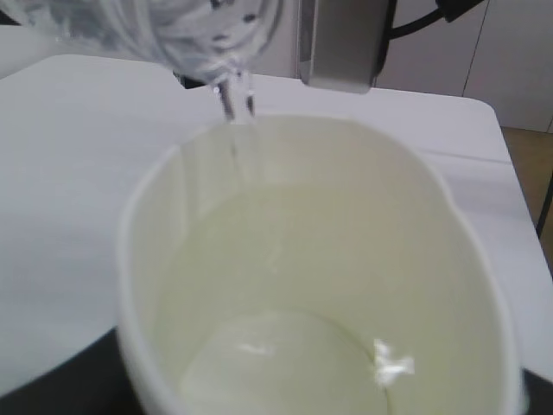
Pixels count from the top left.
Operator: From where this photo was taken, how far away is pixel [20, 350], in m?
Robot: Depth: 0.216 m.
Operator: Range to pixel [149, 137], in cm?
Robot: That's 39.4 cm.
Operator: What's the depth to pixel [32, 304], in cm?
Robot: Around 23.9 cm.
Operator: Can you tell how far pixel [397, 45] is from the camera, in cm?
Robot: Its depth is about 180.2 cm.
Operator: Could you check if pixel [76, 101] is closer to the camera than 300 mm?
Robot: no
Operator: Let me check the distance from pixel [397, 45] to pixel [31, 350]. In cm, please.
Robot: Somewhere around 184.7 cm.
